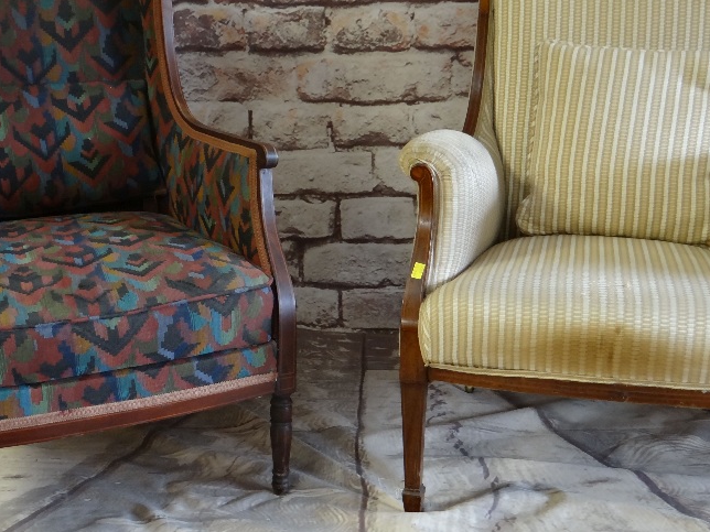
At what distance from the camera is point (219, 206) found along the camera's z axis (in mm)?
1475

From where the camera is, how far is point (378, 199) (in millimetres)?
2099

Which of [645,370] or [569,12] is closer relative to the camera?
[645,370]

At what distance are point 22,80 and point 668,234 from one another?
51.2 inches

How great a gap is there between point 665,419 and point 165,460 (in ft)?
3.33

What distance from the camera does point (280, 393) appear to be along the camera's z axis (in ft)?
4.66

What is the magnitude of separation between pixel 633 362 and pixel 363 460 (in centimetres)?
58

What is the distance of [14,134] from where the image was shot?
1643mm

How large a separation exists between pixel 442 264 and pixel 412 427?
0.27 meters

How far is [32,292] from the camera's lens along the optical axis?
4.08ft

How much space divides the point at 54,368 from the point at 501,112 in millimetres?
1011

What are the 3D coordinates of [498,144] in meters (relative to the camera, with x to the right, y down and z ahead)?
(0.30, -0.25, 1.73)

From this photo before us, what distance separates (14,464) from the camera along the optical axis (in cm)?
158

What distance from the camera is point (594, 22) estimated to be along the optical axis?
5.54 feet

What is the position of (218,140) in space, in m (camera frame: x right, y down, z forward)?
(-0.24, -0.22, 1.48)

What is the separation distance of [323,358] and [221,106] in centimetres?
67

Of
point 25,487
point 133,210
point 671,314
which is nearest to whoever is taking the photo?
point 671,314

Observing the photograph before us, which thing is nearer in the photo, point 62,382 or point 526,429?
point 62,382

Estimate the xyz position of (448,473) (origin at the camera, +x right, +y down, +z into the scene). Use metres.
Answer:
(0.17, 0.38, 1.54)

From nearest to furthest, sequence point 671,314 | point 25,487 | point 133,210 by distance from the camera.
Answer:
point 671,314
point 25,487
point 133,210

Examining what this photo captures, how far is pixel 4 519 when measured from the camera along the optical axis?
140 cm

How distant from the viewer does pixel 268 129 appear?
6.74 feet
